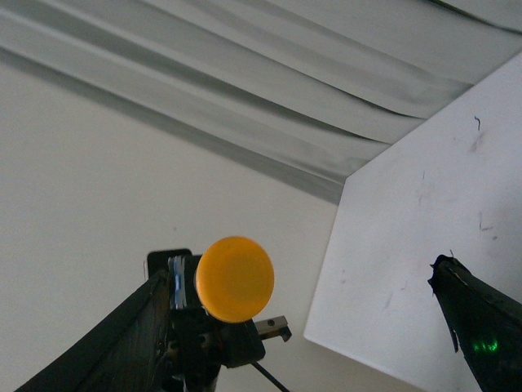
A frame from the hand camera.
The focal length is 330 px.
**Question:** Quick check: fingertips to the cap seen at (234, 277), along the approach axis, how far in centimetres?
**Answer:** 3.2 cm

**Question:** Identify whether the cap seen at (234, 277) is left or right of the gripper in the image.
**Answer:** left

